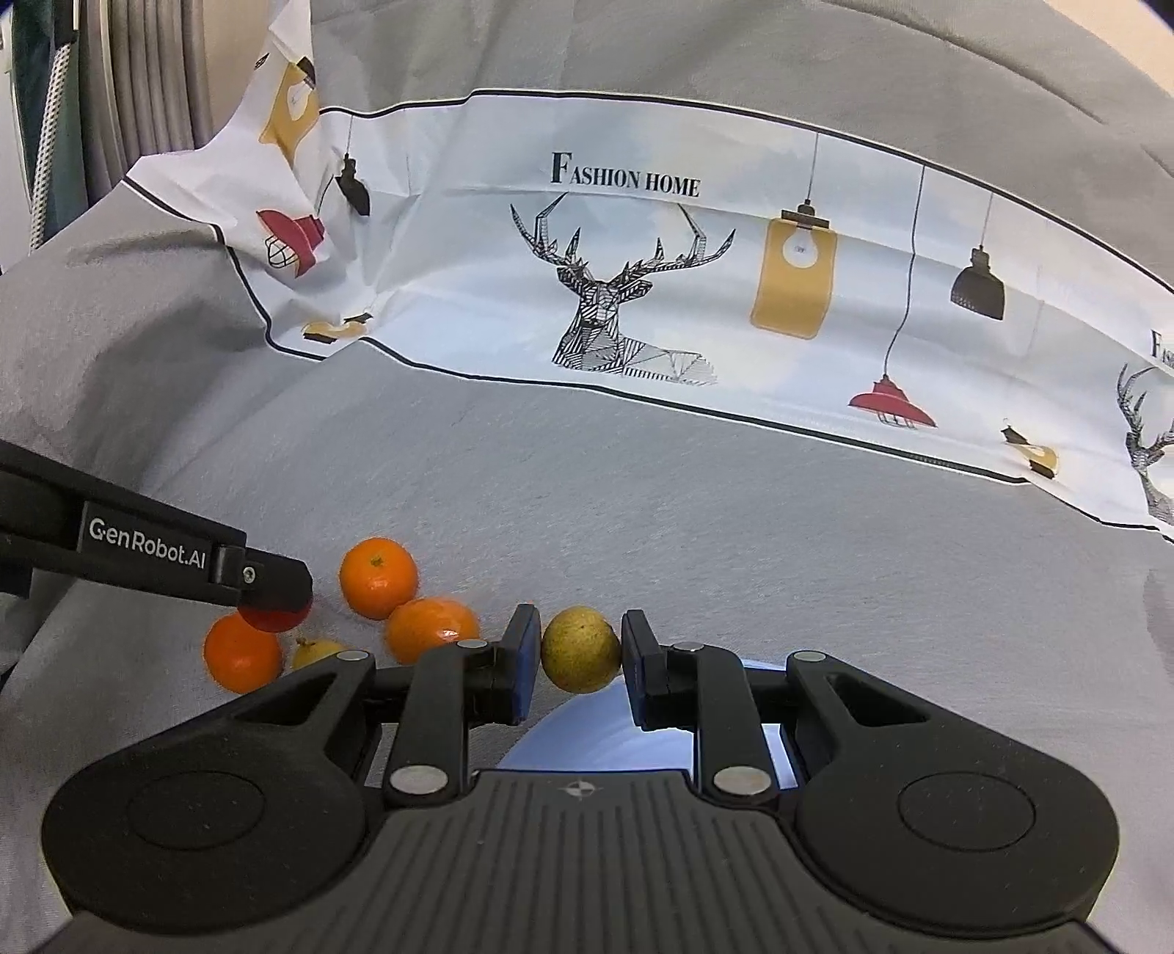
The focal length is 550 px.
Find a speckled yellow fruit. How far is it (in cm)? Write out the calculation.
Location: (580, 647)
Edges: (557, 613), (600, 689)
Size in pixels = sqrt((600 - 557)^2 + (689 - 613)^2) = 87 px
Actual size: about 2.4 cm
Distance from the camera = focal length * actual size / size in pixels = 550 * 2.4 / 87 = 15.2 cm
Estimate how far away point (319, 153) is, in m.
0.353
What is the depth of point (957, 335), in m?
0.386
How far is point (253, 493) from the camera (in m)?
0.302
